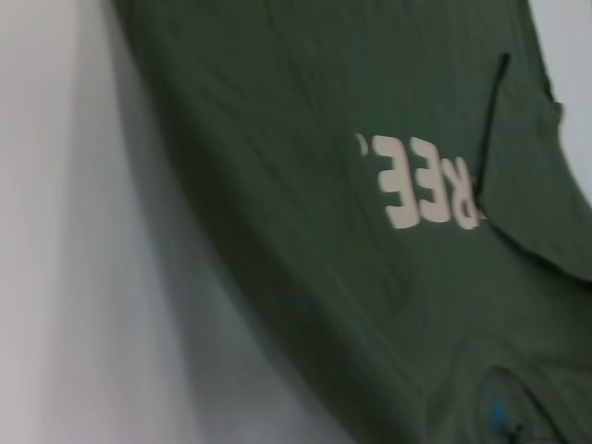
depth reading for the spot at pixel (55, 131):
186 mm.
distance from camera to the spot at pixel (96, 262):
187 mm.
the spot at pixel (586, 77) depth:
715 mm.
